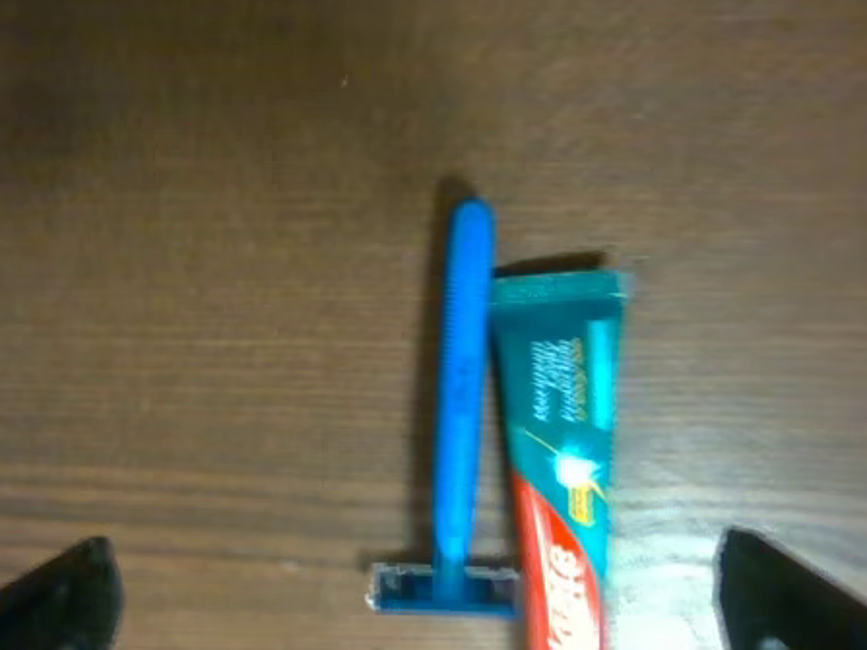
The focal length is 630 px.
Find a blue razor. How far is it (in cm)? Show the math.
Location: (443, 588)
Edges: (443, 614), (456, 209)
Apparent size = √((456 - 443)² + (614 - 209)²) = 405 px
Physical size ≈ 11.1 cm
Depth = focal length × physical size / apparent size = 630 × 11.1 / 405 = 17.3 cm
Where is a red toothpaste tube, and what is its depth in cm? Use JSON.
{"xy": [559, 311], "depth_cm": 15.9}
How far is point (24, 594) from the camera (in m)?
0.074
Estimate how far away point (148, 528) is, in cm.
18.6
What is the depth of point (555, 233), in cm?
16.4
